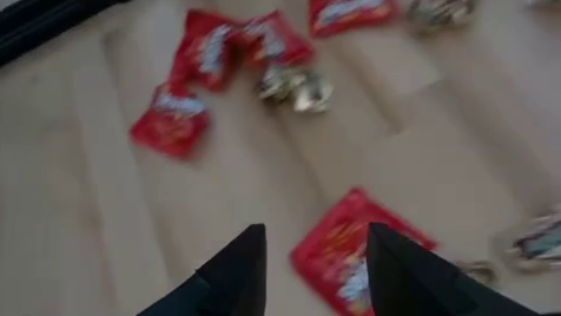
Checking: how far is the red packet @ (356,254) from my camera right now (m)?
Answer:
Roughly 0.268 m.
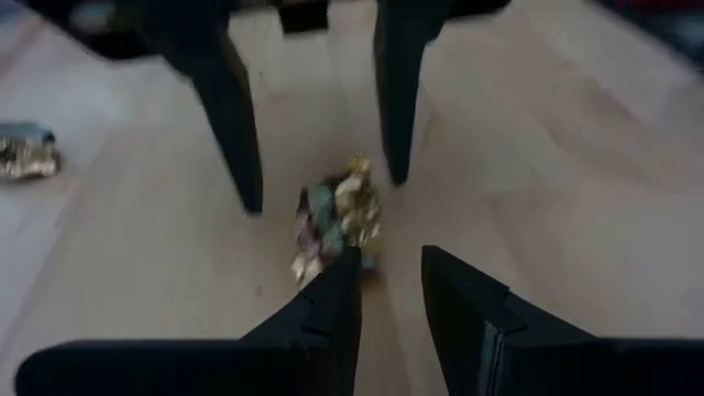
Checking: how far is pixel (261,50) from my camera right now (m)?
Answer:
Roughly 0.260 m.
